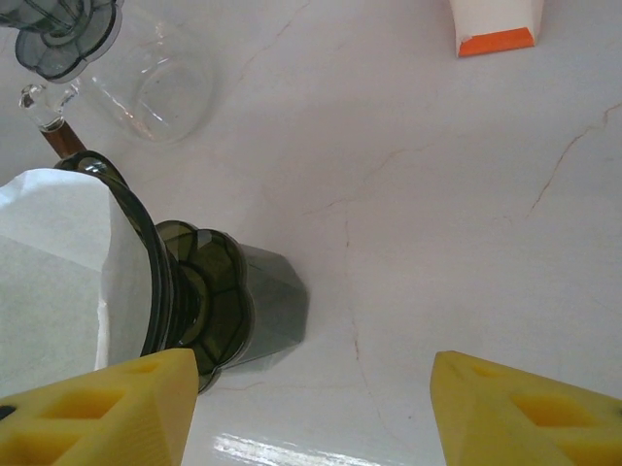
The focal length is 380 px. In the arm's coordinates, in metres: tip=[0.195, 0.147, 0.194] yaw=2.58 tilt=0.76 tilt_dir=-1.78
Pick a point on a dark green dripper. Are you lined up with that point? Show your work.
Dark green dripper: at (224, 311)
Spot straight below the gripper: (396, 341)
Offset right in the picture: about -0.075 m
Offset up in the picture: about 0.018 m
Picture right, in the arm's axes = (cos(yaw), sin(yaw)) = (cos(2.58), sin(2.58)) = (-0.846, 0.533)
Picture up, in the arm's axes = (-sin(yaw), cos(yaw)) = (-0.533, -0.846)
Move = offset right * picture right + offset up * picture up = -0.075 * (-0.846, 0.533) + 0.018 * (-0.533, -0.846) = (0.054, -0.055) m
Goal = tip + move = (0.195, 0.147) + (0.054, -0.055) = (0.249, 0.092) m
Length of the move = sqrt(0.054^2 + (-0.055)^2) = 0.077 m
Lined up (within 0.02 m)? 0.077 >= 0.02, so no
